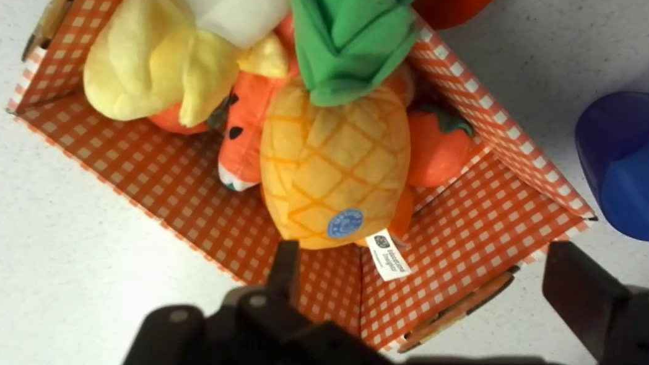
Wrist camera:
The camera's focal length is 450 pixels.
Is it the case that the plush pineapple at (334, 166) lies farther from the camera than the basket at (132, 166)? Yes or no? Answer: no
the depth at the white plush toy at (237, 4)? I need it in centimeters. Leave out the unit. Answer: 21.3
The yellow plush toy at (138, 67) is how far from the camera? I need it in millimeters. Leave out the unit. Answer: 196
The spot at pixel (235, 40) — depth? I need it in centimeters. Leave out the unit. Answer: 22.4
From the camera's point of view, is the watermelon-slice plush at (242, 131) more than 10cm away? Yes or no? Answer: yes
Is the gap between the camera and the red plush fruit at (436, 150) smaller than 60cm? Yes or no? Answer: yes
